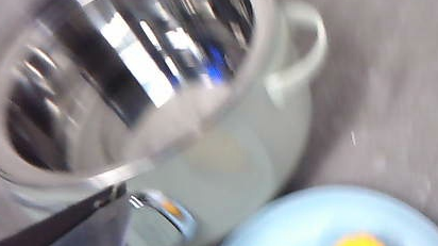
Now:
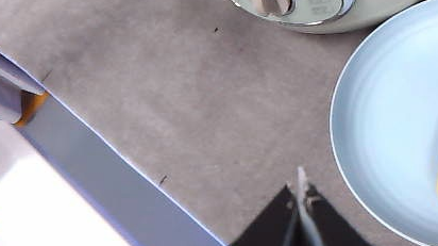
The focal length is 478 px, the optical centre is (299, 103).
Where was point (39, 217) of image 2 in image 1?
out of view
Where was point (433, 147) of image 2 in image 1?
out of view
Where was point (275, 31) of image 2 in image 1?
out of view
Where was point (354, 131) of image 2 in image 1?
out of view
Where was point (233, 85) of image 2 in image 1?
out of view
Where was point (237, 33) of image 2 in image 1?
out of view
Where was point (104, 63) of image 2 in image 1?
out of view
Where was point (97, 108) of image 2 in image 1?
out of view
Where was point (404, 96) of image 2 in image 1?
out of view
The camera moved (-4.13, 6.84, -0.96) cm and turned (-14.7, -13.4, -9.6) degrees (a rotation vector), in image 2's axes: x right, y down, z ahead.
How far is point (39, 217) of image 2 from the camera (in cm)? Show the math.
In image 1: out of view, so can't triangulate
Depth by eye ~ 45.0 cm
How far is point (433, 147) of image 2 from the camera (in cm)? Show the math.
In image 1: out of view, so can't triangulate
Depth by eye ~ 35.3 cm
